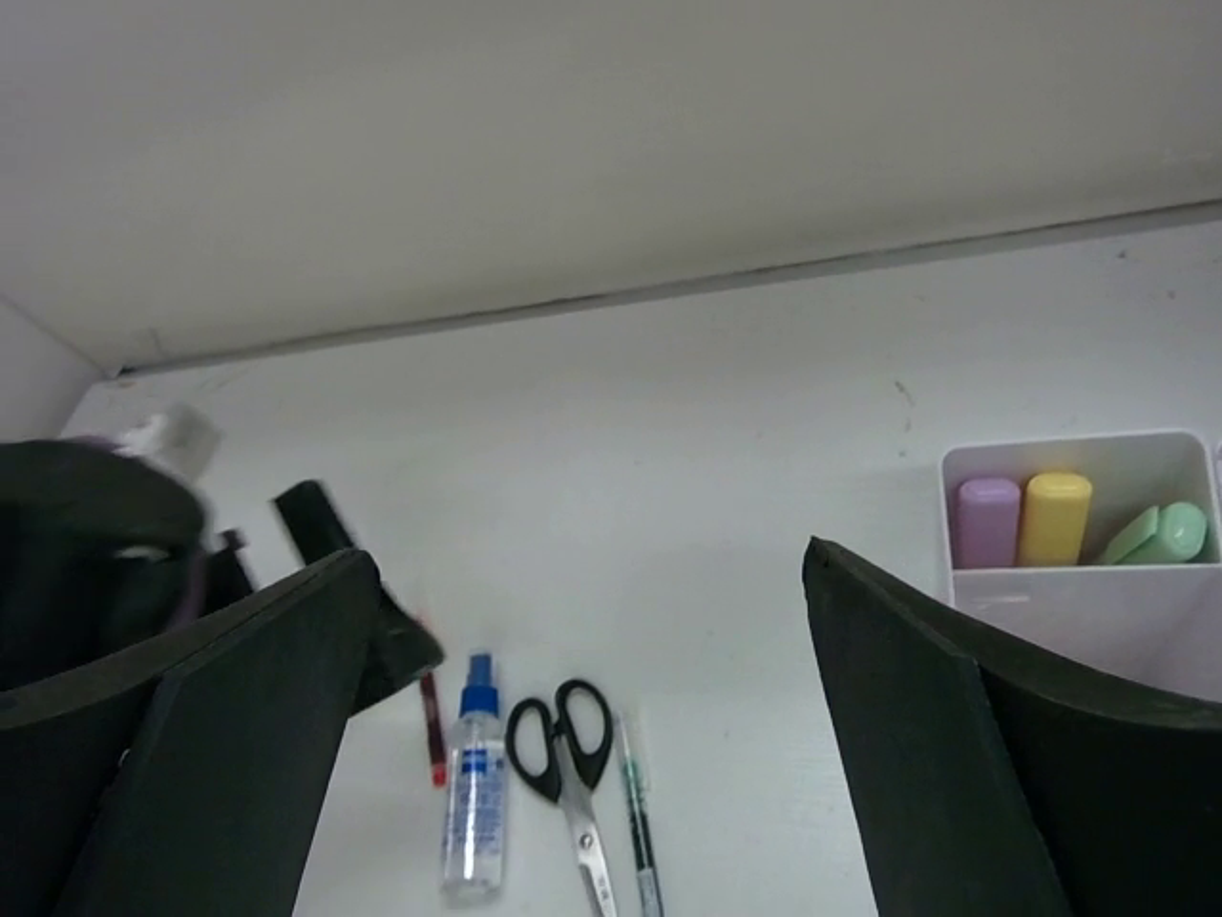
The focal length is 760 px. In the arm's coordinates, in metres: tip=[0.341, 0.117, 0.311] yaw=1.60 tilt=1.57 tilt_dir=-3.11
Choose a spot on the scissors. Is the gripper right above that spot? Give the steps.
Scissors: at (575, 768)
Spot straight below the gripper: (794, 866)
Error right in the picture ≈ -0.111 m
Error up in the picture ≈ 0.055 m
Picture right, in the arm's axes = (cos(yaw), sin(yaw)) = (cos(1.60), sin(1.60)) = (-0.029, 1.000)
Picture up, in the arm's axes = (-sin(yaw), cos(yaw)) = (-1.000, -0.029)
Move = error right · picture right + error up · picture up = -0.111 · (-0.029, 1.000) + 0.055 · (-1.000, -0.029) = (-0.052, -0.113) m
Goal = tip + move = (0.341, 0.117) + (-0.052, -0.113) = (0.289, 0.004) m
Distance to move = √((-0.052)² + (-0.113)²) = 0.124 m
Lined up (within 0.02 m)? 0.124 ≥ 0.02, so no
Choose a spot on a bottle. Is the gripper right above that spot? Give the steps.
Bottle: at (472, 860)
Spot straight below the gripper: (794, 866)
Error right in the picture ≈ -0.160 m
Error up in the picture ≈ 0.009 m
Picture right, in the arm's axes = (cos(yaw), sin(yaw)) = (cos(1.60), sin(1.60)) = (-0.029, 1.000)
Picture up, in the arm's axes = (-sin(yaw), cos(yaw)) = (-1.000, -0.029)
Move = error right · picture right + error up · picture up = -0.160 · (-0.029, 1.000) + 0.009 · (-1.000, -0.029) = (-0.004, -0.160) m
Goal = tip + move = (0.341, 0.117) + (-0.004, -0.160) = (0.337, -0.043) m
Distance to move = √((-0.004)² + (-0.160)²) = 0.160 m
Lined up (within 0.02 m)? 0.160 ≥ 0.02, so no
